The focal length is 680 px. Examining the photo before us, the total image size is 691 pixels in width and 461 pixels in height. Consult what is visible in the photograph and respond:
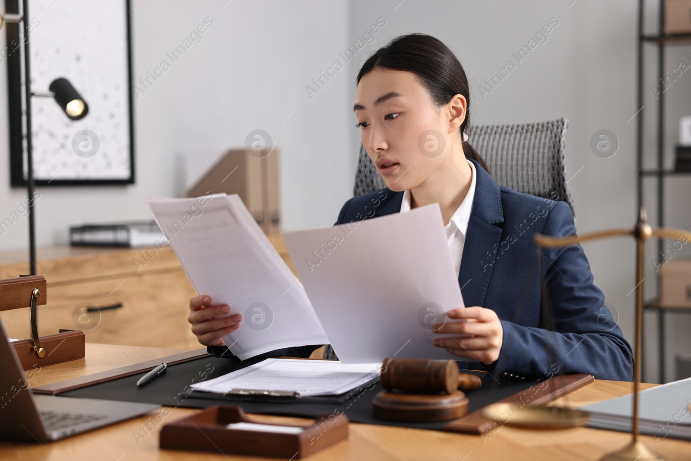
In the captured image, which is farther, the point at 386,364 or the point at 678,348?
the point at 678,348

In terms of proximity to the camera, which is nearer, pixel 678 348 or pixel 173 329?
pixel 173 329

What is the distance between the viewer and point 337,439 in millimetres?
738

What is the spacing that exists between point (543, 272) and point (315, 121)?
9.54 feet

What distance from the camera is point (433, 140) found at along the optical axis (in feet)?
4.86

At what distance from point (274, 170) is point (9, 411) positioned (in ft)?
7.75

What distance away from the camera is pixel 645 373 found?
11.0 ft

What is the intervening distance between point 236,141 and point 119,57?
2.51 ft

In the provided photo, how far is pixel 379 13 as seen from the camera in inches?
159

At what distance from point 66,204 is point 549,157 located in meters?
1.82

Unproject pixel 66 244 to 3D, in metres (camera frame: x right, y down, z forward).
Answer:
(-1.06, 0.05, 2.57)

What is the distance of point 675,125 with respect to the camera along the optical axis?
10.9 ft

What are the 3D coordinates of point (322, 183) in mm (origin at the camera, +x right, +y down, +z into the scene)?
(-133, -274, 3973)

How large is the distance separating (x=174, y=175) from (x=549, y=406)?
8.41 ft

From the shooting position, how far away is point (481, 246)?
4.39 feet

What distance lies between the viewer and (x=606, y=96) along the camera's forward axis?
11.3 ft

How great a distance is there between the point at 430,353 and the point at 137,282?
154cm

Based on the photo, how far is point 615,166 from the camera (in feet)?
11.3

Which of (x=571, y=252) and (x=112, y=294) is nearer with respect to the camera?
(x=571, y=252)

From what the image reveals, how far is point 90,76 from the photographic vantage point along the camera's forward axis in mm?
2656

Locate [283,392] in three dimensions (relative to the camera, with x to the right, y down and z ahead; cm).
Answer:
(-8, 22, 91)

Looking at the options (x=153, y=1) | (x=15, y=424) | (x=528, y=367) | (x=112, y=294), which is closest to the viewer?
(x=15, y=424)

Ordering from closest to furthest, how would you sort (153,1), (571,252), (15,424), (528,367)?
1. (15,424)
2. (528,367)
3. (571,252)
4. (153,1)
